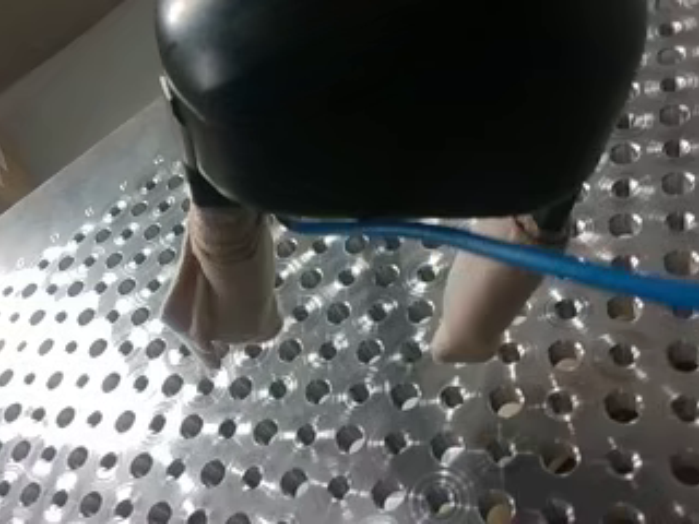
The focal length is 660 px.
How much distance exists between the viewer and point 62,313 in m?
0.270

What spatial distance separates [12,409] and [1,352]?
3.3cm

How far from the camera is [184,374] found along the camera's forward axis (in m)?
0.225

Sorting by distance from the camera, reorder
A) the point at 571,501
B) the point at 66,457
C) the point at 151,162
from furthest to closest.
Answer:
the point at 151,162 → the point at 66,457 → the point at 571,501

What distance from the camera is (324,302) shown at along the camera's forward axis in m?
0.221

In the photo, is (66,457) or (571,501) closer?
(571,501)

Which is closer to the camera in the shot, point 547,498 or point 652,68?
point 547,498

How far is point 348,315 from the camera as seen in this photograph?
0.214m

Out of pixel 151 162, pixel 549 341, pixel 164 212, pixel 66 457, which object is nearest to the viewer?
pixel 549 341

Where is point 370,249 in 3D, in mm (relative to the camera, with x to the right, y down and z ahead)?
(7, -4, 226)

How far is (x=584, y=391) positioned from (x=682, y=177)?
74mm

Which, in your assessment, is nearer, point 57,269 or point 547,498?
point 547,498

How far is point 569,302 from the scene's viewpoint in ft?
0.612

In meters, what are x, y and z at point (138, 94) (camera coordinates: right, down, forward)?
(-0.572, -0.453, 1.802)

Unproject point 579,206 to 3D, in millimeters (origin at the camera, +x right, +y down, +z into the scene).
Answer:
(70, -17, 204)

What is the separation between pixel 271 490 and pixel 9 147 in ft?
5.984

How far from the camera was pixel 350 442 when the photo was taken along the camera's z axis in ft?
0.611

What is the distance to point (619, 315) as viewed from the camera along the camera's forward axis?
0.586 ft

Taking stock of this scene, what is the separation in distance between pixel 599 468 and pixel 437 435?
0.040 meters

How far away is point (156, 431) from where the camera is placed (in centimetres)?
21.5

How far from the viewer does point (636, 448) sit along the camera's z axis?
15.7 cm

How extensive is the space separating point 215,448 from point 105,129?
1.719 m
